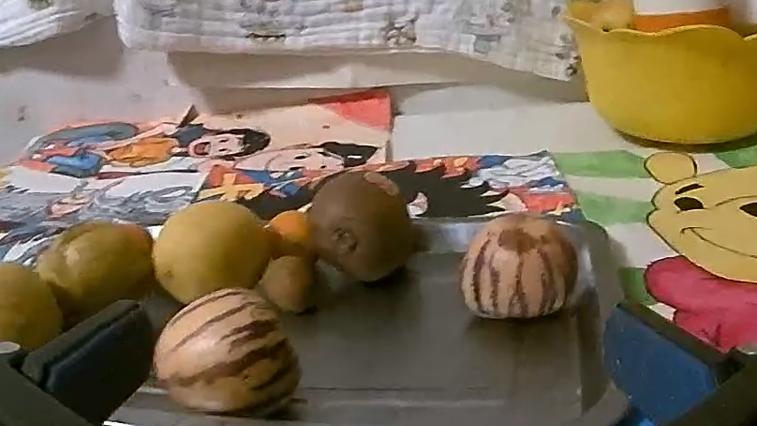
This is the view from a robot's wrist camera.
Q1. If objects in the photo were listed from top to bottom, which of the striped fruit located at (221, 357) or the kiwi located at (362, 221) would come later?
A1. The striped fruit.

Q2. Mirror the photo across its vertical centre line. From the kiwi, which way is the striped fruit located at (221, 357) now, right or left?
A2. Right.

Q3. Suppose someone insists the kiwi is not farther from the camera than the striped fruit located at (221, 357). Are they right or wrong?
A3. Wrong.

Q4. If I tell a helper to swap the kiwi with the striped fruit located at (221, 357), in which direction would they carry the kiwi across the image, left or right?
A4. Left.

